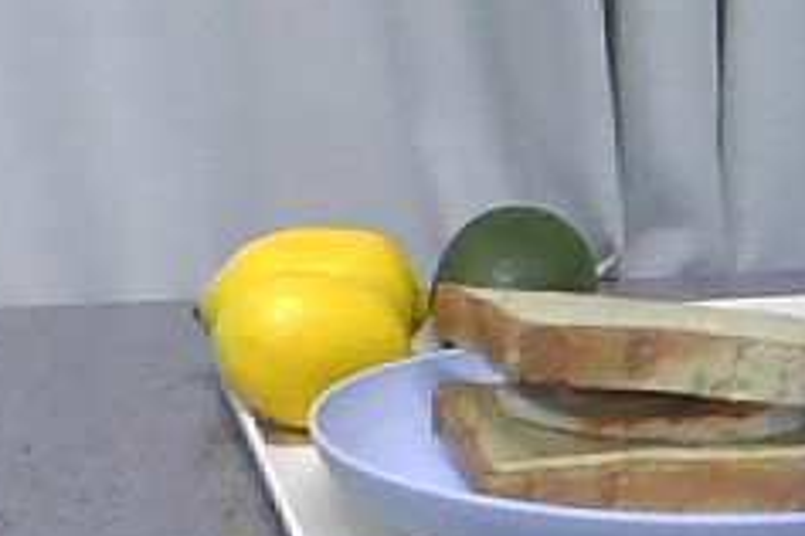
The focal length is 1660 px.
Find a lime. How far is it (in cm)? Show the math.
Position in the image: (528, 249)
Opposite edges: (451, 243), (590, 250)
Size in pixels = sqrt((590 - 451)**2 + (250 - 243)**2) = 139 px
Real size ~ 5.5 cm
Distance from the camera = focal length * real size / size in pixels = 1660 * 5.5 / 139 = 65.7 cm
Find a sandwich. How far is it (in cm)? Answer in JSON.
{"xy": [633, 408], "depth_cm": 51.9}
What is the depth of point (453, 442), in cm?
55.7
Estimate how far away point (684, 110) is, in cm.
79.4
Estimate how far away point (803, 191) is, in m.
0.829
